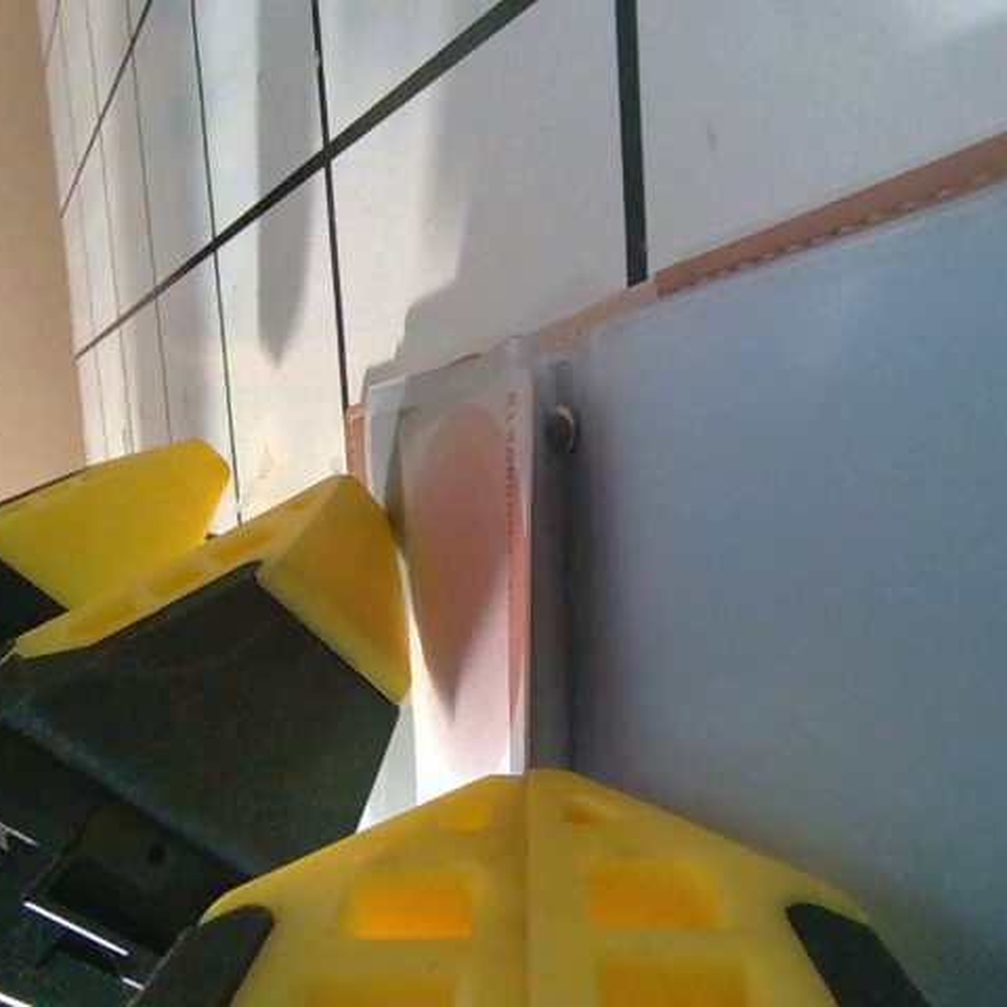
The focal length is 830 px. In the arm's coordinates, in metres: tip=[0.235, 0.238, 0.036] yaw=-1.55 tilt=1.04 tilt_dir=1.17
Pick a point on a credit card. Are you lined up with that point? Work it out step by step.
Credit card: at (464, 525)
Going straight down, the gripper lands at: (664, 773)
Error right in the picture: about -0.038 m
Error up in the picture: about 0.029 m
Picture right, in the arm's axes = (cos(yaw), sin(yaw)) = (cos(-1.55), sin(-1.55)) = (0.021, -1.000)
Picture up, in the arm's axes = (-sin(yaw), cos(yaw)) = (1.000, 0.021)
Move = error right * picture right + error up * picture up = -0.038 * (0.021, -1.000) + 0.029 * (1.000, 0.021) = (0.028, 0.039) m
Goal = tip + move = (0.235, 0.238) + (0.028, 0.039) = (0.263, 0.277) m
Distance to move = sqrt(0.028^2 + 0.039^2) = 0.048 m
Lined up (within 0.02 m)? 0.048 >= 0.02, so no
